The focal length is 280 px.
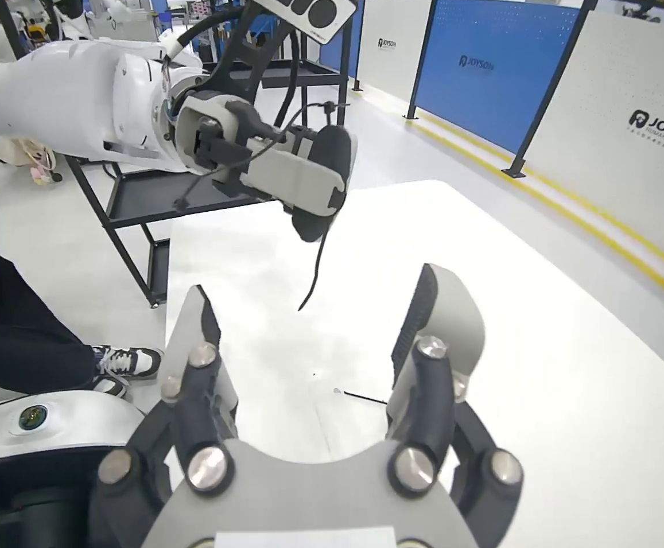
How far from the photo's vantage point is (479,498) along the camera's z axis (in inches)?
2.61

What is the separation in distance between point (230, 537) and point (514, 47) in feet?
6.510

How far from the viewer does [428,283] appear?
98mm

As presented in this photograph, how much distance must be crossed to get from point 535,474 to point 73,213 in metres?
1.769

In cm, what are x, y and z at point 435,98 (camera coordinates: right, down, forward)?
(67.7, -114.4, 172.5)

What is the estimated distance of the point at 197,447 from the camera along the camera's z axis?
6.3cm

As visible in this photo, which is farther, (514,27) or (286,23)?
(514,27)

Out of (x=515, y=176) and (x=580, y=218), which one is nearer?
(x=580, y=218)

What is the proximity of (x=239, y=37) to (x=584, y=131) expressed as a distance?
1.741m

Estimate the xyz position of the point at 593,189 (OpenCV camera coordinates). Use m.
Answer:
(1.310, -0.421, 1.321)

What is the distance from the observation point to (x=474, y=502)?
0.066 meters

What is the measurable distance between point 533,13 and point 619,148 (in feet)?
2.518

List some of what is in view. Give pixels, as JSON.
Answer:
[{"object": "tie", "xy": [317, 271]}]

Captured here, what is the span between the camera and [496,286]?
16.52 inches

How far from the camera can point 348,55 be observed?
62.9cm

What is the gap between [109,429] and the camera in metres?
0.441

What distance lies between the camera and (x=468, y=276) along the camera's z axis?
0.427 m

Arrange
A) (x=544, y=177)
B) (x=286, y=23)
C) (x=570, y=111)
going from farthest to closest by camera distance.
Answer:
(x=544, y=177), (x=570, y=111), (x=286, y=23)
